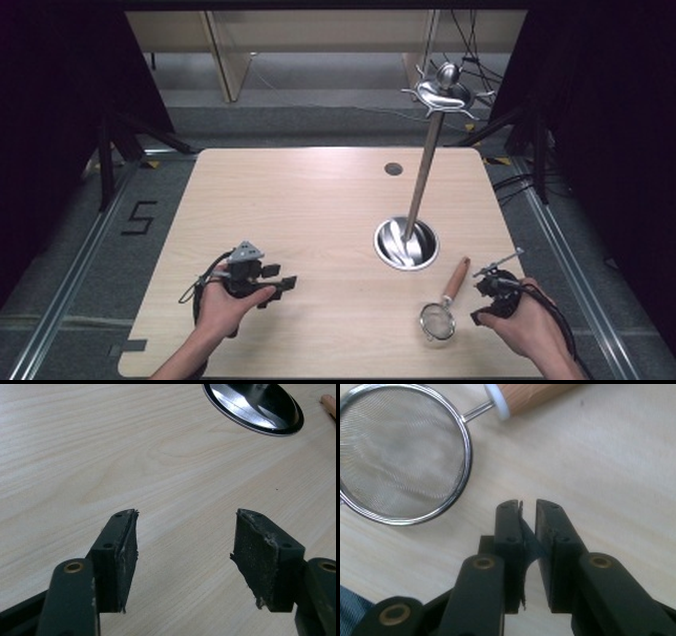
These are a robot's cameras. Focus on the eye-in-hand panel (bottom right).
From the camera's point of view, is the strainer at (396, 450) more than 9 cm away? yes
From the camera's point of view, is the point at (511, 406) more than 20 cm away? no
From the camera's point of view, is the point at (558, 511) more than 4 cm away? yes
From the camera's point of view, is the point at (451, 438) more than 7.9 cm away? yes
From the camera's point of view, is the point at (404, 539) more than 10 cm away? yes
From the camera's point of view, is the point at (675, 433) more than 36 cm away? no
